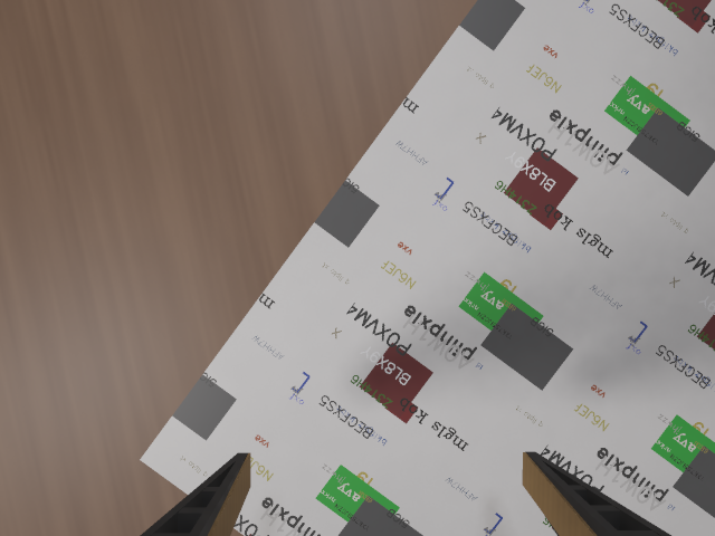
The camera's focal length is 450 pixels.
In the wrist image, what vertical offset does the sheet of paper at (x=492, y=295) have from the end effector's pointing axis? up: 4.1 cm
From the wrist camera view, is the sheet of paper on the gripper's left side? nope
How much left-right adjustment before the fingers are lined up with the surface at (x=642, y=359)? right: 9.3 cm
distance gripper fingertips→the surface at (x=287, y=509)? 6.3 cm
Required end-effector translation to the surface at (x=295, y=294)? left: 2.9 cm, up: 4.1 cm and forward: 4.3 cm
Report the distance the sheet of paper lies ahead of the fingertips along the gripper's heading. 4.2 cm
